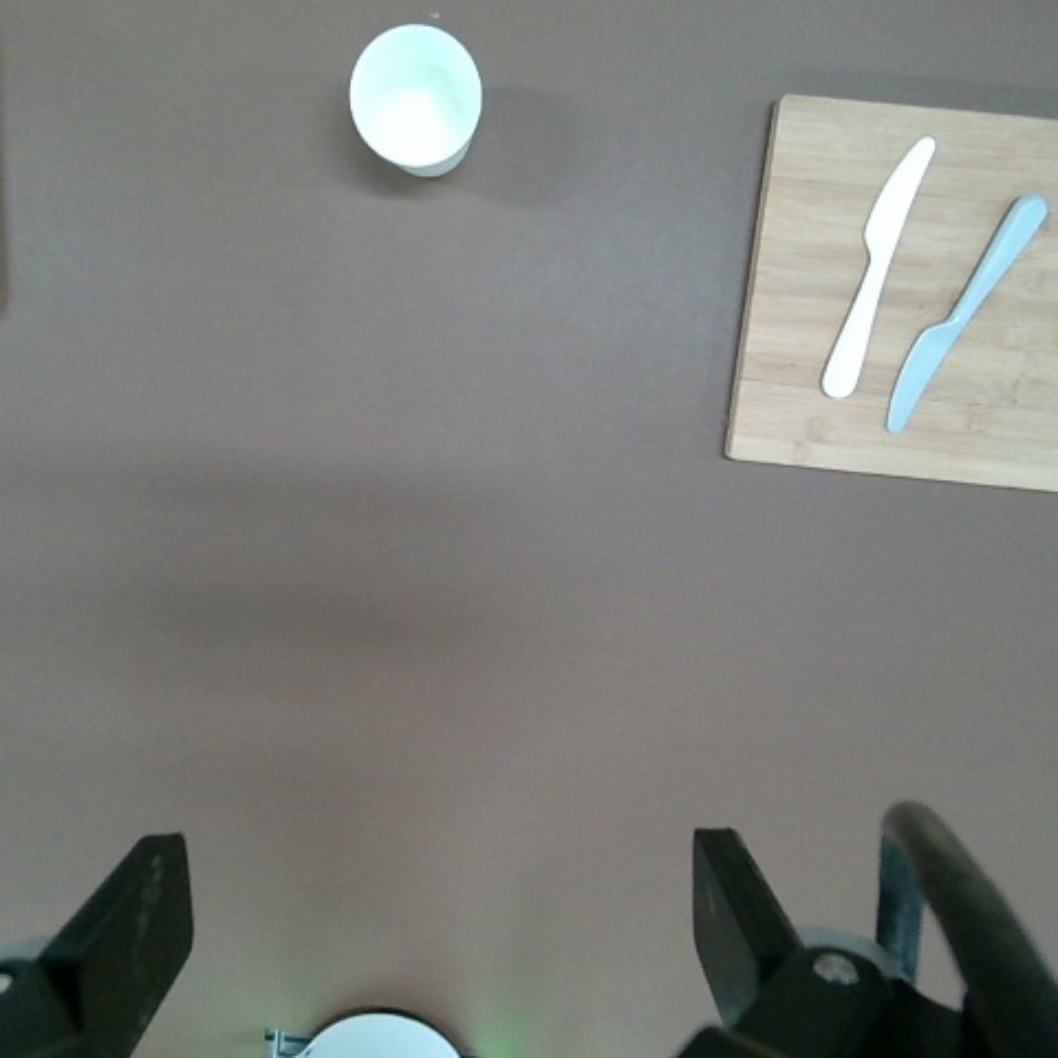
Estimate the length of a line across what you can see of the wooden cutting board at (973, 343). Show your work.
True size ≈ 24.0 cm
Edge pixels: (960, 482), (995, 115)
Size in pixels = sqrt((995 - 960)^2 + (482 - 115)^2) = 369 px
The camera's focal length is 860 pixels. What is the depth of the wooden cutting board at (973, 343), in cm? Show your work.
Depth = focal length * true size / size in pixels = 860 * 24.0 / 369 = 55.9 cm
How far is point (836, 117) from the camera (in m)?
0.55
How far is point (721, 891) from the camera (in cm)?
12.7
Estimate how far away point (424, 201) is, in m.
0.58
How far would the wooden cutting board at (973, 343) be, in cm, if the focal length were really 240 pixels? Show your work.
Depth = focal length * true size / size in pixels = 240 * 24.0 / 369 = 15.6 cm
